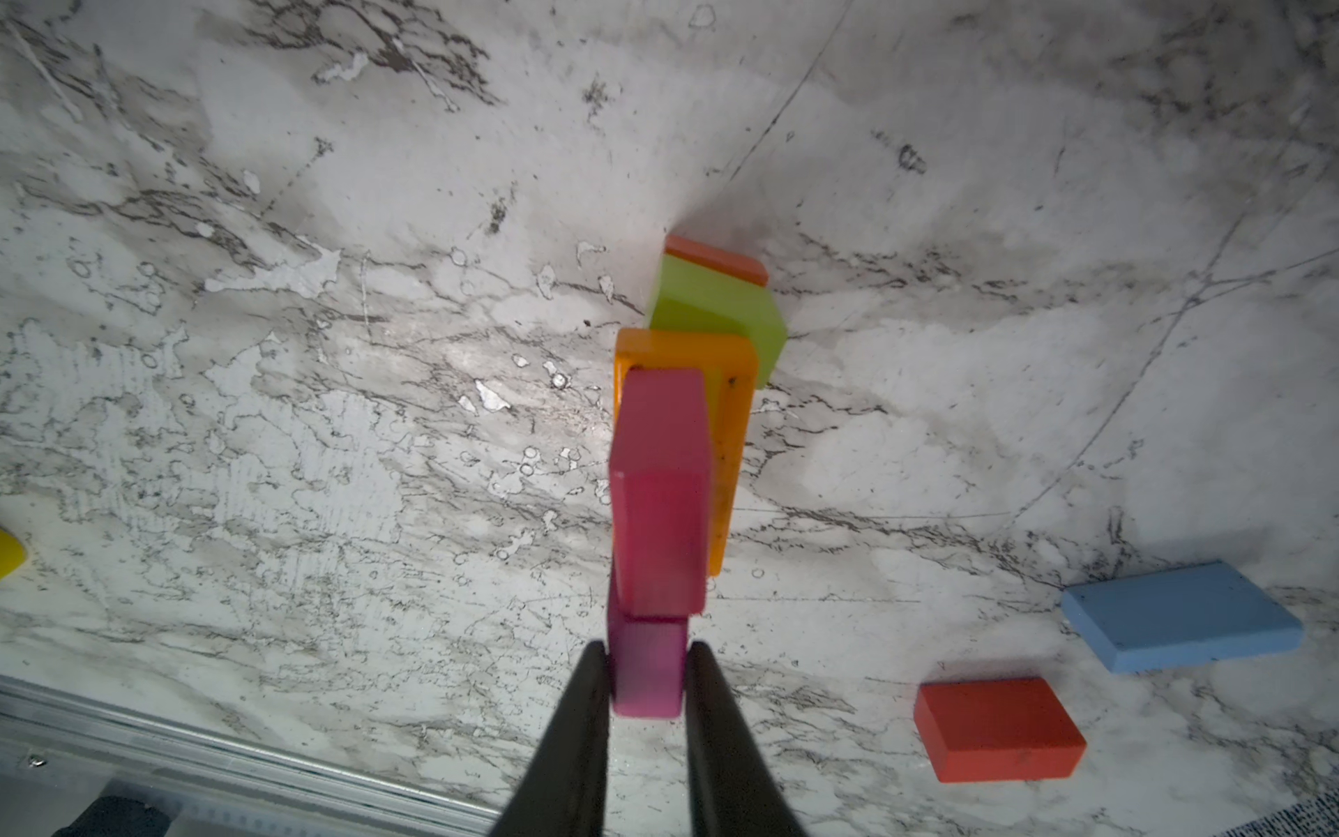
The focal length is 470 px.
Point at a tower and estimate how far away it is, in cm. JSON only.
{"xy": [678, 463], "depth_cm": 6.7}
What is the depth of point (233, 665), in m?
0.253
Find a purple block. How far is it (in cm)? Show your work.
Position in the image: (648, 677)
Edges: (609, 650), (685, 650)
Span in the image = 685 - 609 = 76 px
Actual span ≈ 1.4 cm
Distance from the camera = focal length × actual span / span in the image = 470 × 1.4 / 76 = 8.7 cm
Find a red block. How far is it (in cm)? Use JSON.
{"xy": [1000, 727], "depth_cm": 21.9}
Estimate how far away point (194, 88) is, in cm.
12.3
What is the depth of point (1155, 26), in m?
0.111
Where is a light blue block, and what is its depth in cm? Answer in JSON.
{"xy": [1181, 616], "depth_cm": 18.1}
